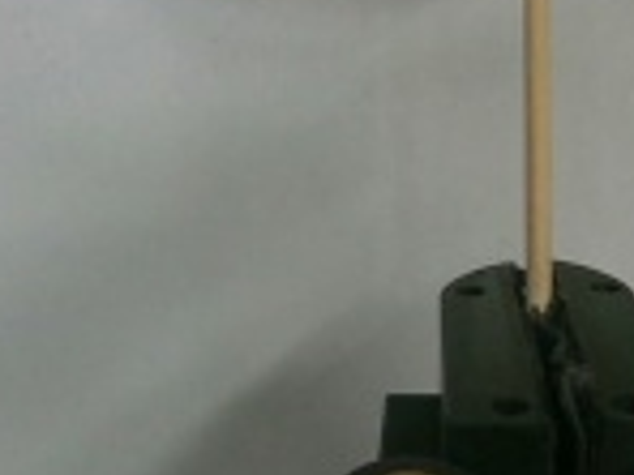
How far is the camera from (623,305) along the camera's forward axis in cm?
9.2

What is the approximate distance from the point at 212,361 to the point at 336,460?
0.023 metres

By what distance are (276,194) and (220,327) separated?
22 millimetres

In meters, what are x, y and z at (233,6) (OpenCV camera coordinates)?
(-0.013, -0.037, 0.156)

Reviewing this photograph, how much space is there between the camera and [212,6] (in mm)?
157

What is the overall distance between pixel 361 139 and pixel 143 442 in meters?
0.056

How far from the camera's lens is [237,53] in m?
0.153

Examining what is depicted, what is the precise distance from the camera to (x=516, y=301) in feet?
0.319

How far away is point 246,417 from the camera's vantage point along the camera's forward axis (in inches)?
5.23

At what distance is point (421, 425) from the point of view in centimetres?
8.5

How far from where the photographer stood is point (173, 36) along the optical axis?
15.5cm

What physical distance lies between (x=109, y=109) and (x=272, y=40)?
28 mm

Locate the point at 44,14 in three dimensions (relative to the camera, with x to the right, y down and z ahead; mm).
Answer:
(-42, -35, 157)

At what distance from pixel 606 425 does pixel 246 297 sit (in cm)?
7.5

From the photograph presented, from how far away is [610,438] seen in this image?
0.073m

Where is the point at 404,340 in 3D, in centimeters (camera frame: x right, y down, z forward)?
(1.3, 1.5, 13.6)

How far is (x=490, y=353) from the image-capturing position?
0.283ft
